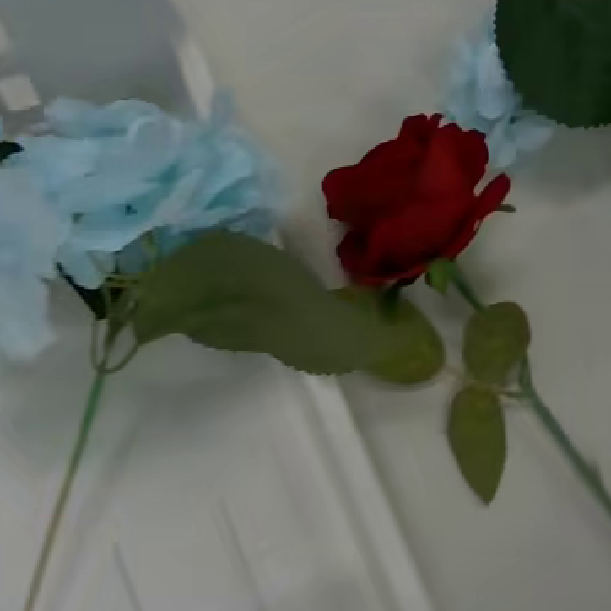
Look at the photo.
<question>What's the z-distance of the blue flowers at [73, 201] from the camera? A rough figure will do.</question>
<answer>~9 inches</answer>
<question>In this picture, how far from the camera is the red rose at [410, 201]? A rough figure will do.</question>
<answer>~12 inches</answer>
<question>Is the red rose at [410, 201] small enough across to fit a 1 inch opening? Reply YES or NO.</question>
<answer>NO</answer>
